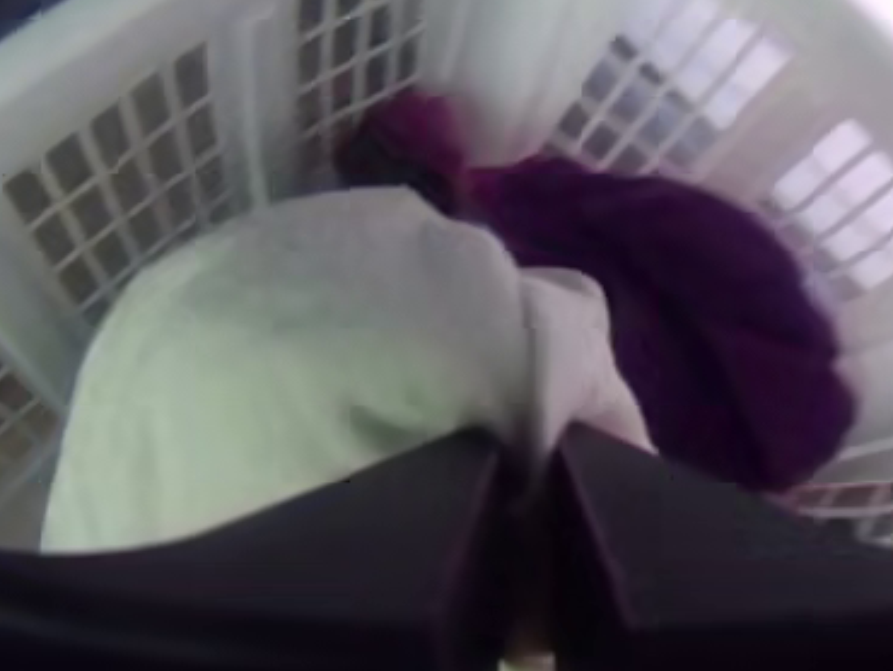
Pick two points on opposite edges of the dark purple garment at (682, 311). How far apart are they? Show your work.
Actual span ~ 30.4 cm
Opposite edges: (431, 96), (838, 445)
Span in the image = sqrt((838 - 431)**2 + (445 - 96)**2) = 536 px
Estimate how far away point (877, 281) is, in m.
0.414
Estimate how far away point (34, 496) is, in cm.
40.3
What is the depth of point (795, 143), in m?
0.413
